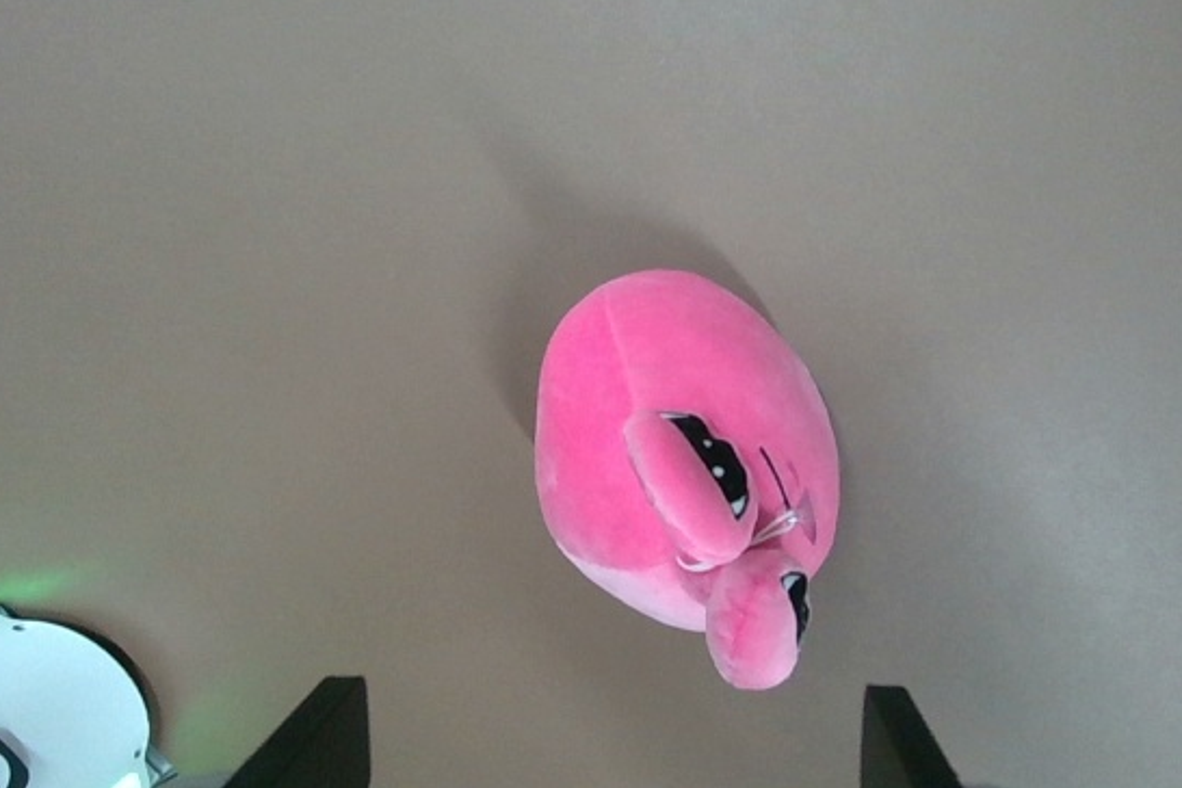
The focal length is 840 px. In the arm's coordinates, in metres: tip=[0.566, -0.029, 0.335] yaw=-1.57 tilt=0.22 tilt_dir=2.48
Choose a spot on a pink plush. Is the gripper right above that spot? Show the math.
Pink plush: pixel (689, 468)
Spot straight below the gripper: (692, 489)
Error right in the image: about -0.002 m
Error up in the image: about 0.005 m
Image right, in the arm's axes = (cos(yaw), sin(yaw)) = (cos(-1.57), sin(-1.57)) = (0.001, -1.000)
Image up, in the arm's axes = (-sin(yaw), cos(yaw)) = (1.000, 0.001)
Move = error right * image right + error up * image up = -0.002 * (0.001, -1.000) + 0.005 * (1.000, 0.001) = (0.005, 0.002) m
Target = tip + move = (0.566, -0.029) + (0.005, 0.002) = (0.571, -0.027) m
Length of the move = sqrt(0.005^2 + 0.002^2) = 0.005 m
Lined up (within 0.02 m)? 0.005 < 0.02, so yes
